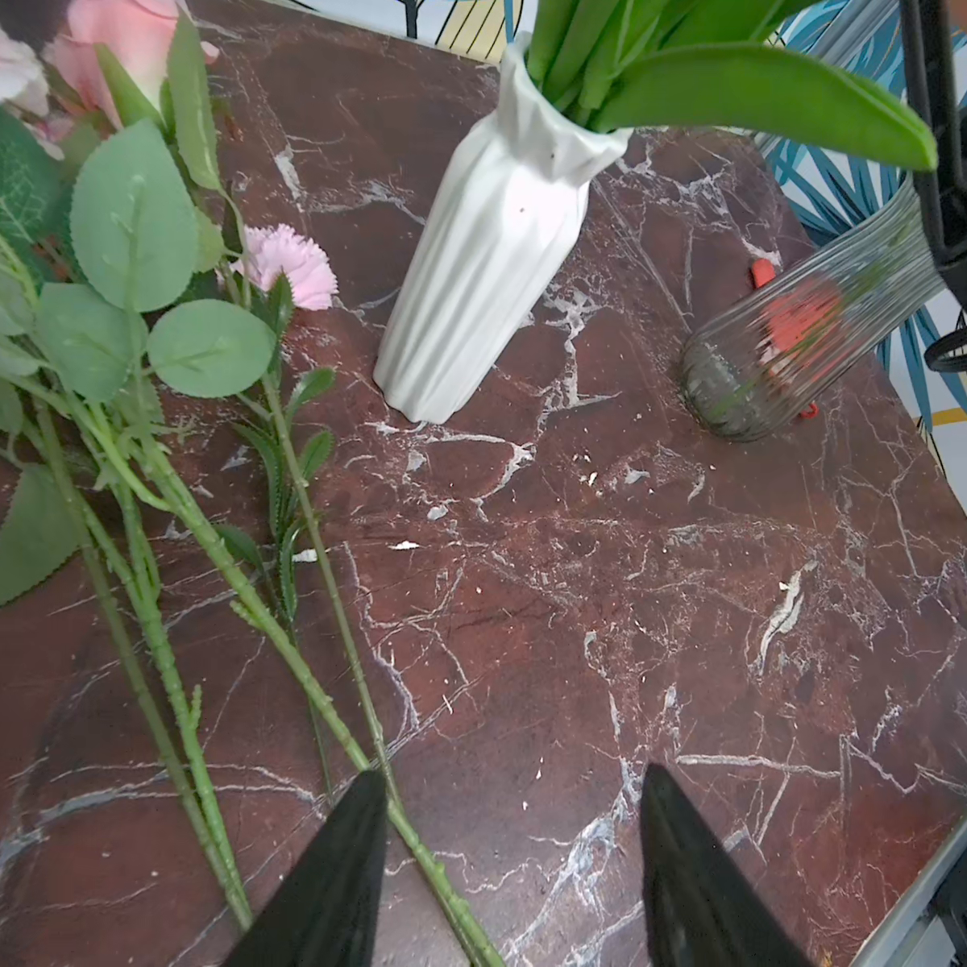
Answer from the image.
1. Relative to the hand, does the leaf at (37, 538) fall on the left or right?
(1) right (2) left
2
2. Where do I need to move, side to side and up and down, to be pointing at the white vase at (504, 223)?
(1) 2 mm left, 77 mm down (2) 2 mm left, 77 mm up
2
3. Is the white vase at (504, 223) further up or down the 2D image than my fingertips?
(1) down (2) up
2
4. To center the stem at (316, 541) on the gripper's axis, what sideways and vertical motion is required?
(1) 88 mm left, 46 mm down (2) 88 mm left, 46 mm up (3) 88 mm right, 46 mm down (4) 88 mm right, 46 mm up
1
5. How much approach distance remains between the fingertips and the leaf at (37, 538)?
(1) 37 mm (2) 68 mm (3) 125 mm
3
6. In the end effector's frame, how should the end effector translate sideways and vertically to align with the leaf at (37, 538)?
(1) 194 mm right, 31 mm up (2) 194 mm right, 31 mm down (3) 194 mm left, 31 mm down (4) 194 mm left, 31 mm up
3
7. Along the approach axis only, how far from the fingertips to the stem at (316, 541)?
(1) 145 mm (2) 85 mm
1
